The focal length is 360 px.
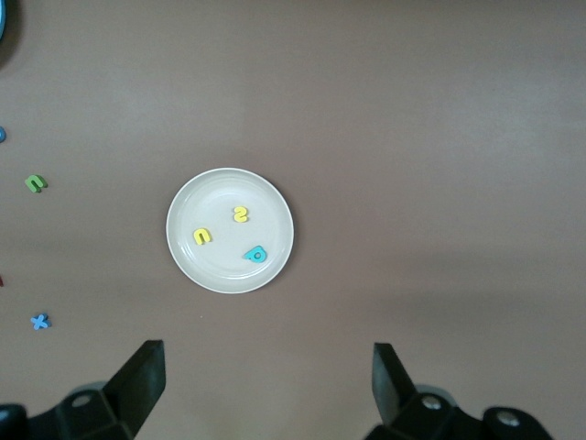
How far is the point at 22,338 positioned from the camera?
2.022 feet

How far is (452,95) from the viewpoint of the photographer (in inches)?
20.95

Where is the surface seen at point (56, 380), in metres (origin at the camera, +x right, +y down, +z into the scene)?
(-0.428, 0.285, 0.628)

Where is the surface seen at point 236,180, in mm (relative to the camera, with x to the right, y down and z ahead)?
(-91, -64, 550)

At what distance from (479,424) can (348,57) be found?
0.525m

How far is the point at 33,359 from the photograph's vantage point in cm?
62.2

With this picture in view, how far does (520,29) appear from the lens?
1.692 feet

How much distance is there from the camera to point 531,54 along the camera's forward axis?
0.520 meters

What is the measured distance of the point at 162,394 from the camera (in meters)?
0.627

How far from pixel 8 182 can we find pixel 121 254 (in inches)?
8.41

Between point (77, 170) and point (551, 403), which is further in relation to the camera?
point (551, 403)

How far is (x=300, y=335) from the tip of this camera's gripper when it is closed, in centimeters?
45.7

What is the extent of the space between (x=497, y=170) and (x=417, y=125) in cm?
14.5

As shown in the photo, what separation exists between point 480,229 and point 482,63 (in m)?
0.252

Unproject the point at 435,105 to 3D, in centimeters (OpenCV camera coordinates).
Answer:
(21.2, -17.5, 53.5)

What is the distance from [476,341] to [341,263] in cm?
26.6

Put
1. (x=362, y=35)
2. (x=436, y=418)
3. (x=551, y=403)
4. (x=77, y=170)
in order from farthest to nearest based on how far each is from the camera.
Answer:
1. (x=551, y=403)
2. (x=77, y=170)
3. (x=362, y=35)
4. (x=436, y=418)

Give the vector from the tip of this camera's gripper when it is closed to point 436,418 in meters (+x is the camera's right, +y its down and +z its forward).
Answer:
(0.050, -0.005, -0.066)

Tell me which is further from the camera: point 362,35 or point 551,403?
point 551,403

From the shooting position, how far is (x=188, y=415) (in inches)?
24.87

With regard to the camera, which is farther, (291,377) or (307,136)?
(291,377)

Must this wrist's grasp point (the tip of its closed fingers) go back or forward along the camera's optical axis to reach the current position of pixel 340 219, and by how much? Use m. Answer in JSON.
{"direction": "forward", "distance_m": 0.403}

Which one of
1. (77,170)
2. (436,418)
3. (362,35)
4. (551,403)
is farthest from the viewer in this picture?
(551,403)

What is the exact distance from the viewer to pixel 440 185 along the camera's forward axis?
55.4 centimetres

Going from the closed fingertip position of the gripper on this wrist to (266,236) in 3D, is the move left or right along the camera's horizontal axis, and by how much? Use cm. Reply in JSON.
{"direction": "left", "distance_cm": 3.5}

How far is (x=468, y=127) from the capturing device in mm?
539

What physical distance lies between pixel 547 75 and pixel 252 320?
1.954 feet
